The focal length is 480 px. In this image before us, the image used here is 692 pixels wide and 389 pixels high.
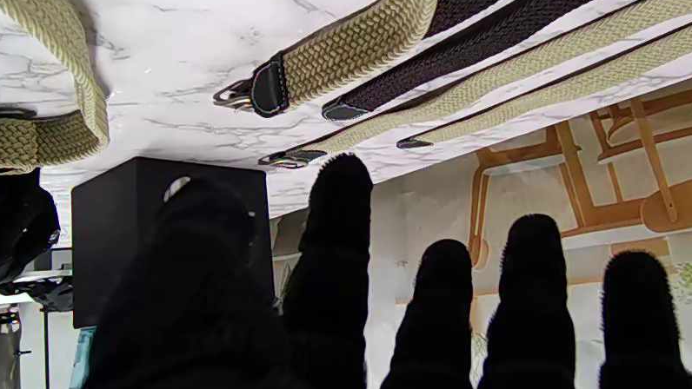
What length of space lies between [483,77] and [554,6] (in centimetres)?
9.5

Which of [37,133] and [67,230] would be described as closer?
[37,133]

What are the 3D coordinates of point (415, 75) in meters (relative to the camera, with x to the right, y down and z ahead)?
(0.048, -0.081, 0.317)

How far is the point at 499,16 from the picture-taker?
0.832 ft

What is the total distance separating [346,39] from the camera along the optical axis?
0.256 meters

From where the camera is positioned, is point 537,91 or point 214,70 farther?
point 537,91

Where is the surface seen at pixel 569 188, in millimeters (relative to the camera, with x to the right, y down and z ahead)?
(303, -7, 608)

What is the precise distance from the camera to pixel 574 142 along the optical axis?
0.608 metres

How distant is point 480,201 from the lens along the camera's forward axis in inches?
27.40

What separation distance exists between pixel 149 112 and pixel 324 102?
0.405 feet

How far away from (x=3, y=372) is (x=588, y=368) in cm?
367.4

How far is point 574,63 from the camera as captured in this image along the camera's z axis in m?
0.334

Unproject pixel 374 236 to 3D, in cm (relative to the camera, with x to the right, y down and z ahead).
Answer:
(5.2, 7.2, 82.4)

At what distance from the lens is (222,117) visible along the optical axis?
0.382 metres

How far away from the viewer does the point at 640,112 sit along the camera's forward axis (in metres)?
0.554

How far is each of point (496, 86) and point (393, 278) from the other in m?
0.488

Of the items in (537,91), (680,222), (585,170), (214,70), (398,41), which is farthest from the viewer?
(585,170)

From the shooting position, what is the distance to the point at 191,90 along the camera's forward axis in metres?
0.326

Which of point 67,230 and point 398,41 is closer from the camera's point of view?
point 398,41

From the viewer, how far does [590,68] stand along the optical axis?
342 millimetres

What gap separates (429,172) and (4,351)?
11.360 feet

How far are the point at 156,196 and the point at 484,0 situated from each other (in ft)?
1.176

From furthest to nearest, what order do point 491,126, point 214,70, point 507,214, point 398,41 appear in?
1. point 507,214
2. point 491,126
3. point 214,70
4. point 398,41
